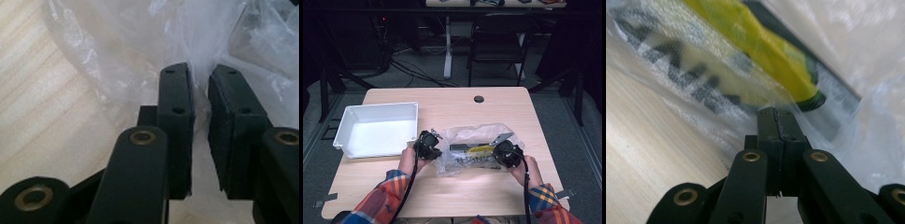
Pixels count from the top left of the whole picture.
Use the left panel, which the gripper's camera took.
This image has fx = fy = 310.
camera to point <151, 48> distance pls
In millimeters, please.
Somewhere near 119 mm.
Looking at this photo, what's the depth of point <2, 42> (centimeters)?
It's about 13.5 cm away.
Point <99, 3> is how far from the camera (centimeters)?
Around 12.3 cm.
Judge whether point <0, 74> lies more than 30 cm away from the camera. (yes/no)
no
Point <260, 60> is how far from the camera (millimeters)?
About 113 mm.
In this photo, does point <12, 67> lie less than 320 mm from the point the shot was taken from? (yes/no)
yes
